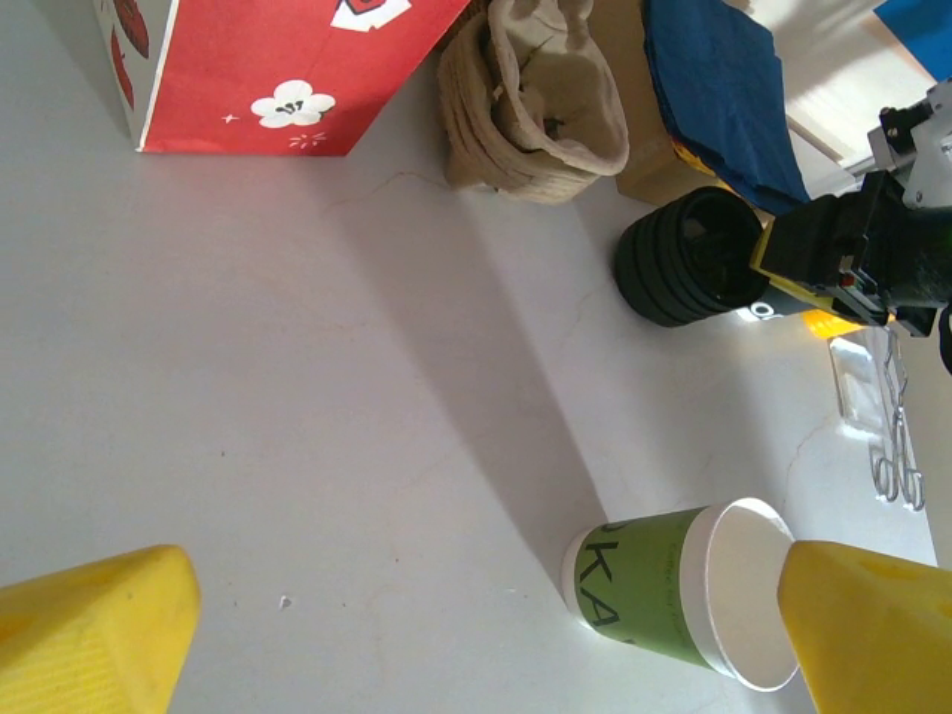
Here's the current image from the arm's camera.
Could the gripper sweep through the whole right half of the photo and hit the green paper cup?
Answer:
yes
If you cut the photo in half but wanted to keep the green paper cup, which half would you keep, right or left?
Answer:
right
